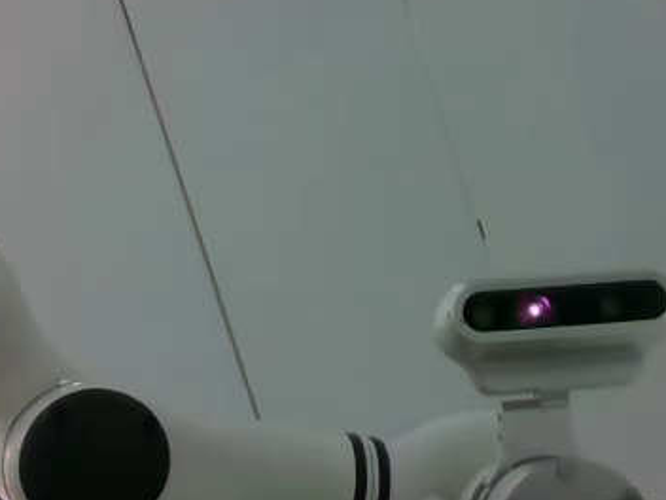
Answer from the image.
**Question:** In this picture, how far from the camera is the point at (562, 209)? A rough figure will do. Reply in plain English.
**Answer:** 134 centimetres or so.

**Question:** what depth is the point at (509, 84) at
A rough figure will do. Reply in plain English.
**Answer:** I'd estimate 136 centimetres.

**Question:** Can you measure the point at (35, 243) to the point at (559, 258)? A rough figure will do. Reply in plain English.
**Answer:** The distance is about 66 centimetres.

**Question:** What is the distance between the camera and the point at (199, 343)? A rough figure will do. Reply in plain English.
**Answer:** Depth: 144 centimetres.

